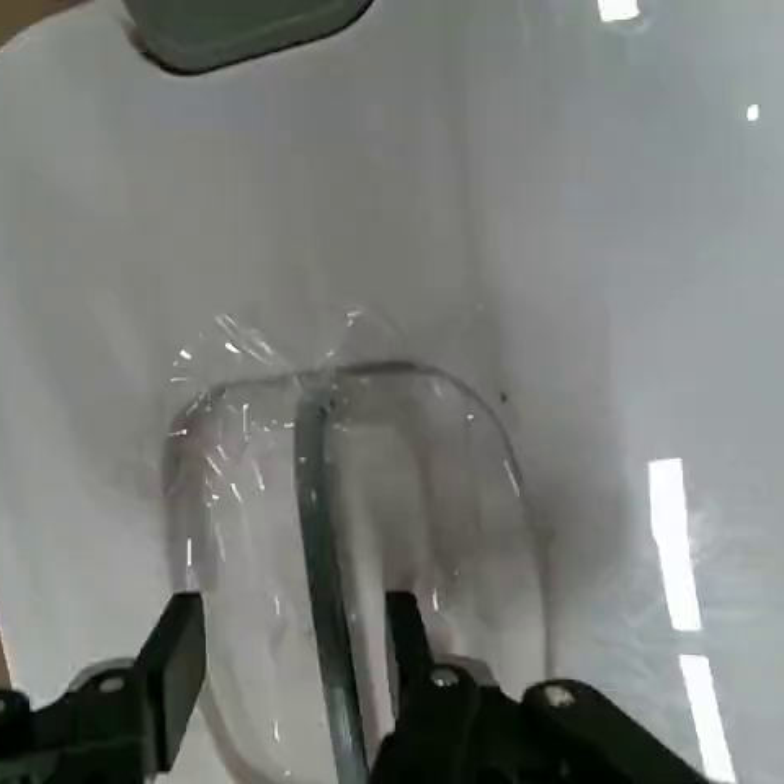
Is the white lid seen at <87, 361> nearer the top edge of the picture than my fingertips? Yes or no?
Yes.
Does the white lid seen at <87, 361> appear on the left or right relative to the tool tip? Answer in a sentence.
To bring the tool in line with the white lid seen at <87, 361>, nudge it left.
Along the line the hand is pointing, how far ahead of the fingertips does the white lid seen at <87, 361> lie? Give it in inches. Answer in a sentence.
Looking down the gripper's axis, the fingertips are behind the white lid seen at <87, 361> by 1.9 inches.
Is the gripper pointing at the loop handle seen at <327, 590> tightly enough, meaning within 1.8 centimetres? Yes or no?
Yes.
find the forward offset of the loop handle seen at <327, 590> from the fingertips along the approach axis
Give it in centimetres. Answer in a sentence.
The approach-axis offset between the TCP and the loop handle seen at <327, 590> is 2.1 centimetres.
